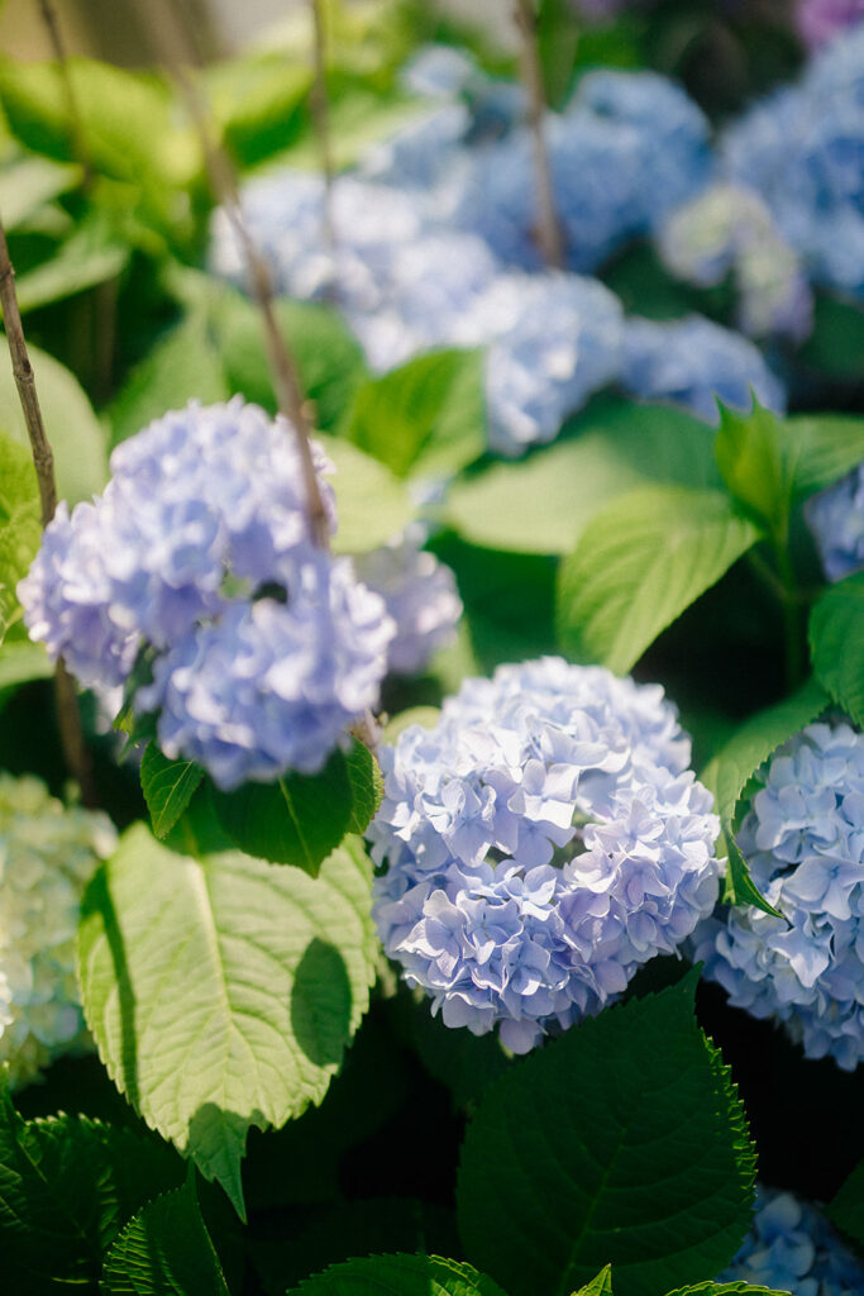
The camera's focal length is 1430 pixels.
the green leaf seen at [223, 987] measured width: 123 millimetres
range to the green leaf seen at [223, 987]: 616 millimetres
